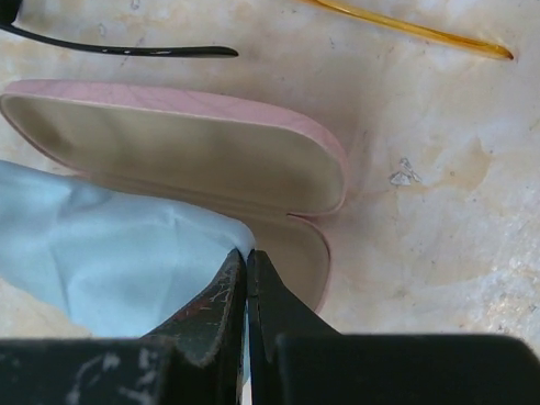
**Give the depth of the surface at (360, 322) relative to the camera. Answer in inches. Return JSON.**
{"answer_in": 7.7}

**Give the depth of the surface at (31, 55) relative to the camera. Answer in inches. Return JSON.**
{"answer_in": 9.3}

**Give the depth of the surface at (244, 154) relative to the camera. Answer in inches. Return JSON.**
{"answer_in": 7.4}

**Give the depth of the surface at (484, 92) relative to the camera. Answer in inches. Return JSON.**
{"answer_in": 6.6}

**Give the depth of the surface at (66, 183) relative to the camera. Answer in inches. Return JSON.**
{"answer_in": 6.7}

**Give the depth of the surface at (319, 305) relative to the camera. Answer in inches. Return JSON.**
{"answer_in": 7.8}

